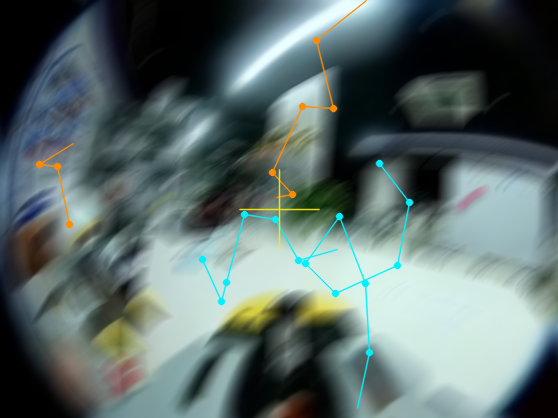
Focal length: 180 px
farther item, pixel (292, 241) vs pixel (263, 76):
pixel (263, 76)
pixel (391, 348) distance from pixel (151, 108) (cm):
290.1
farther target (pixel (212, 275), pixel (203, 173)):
pixel (203, 173)
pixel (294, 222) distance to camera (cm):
112.8
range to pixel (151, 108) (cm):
165.3
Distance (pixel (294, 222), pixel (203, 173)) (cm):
634.1
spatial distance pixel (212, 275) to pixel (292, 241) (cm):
53.8
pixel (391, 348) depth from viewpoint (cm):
20.7
